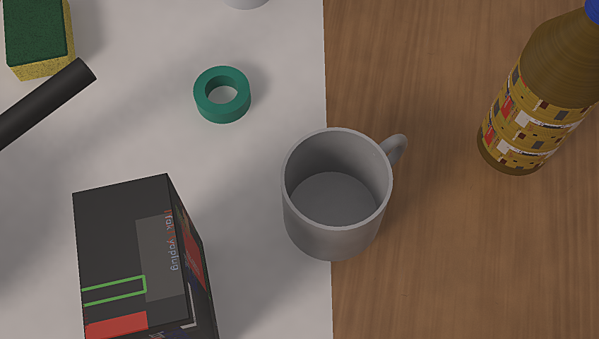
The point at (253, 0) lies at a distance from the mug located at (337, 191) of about 22.4cm.
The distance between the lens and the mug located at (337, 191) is 55.0cm.
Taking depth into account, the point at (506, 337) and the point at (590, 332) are 7.0cm apart.
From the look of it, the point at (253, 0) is 62.5cm from the camera.
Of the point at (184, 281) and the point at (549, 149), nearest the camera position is the point at (184, 281).
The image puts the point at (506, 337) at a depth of 50.1cm.
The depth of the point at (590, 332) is 50.2cm.
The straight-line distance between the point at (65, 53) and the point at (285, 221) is 27.3cm.
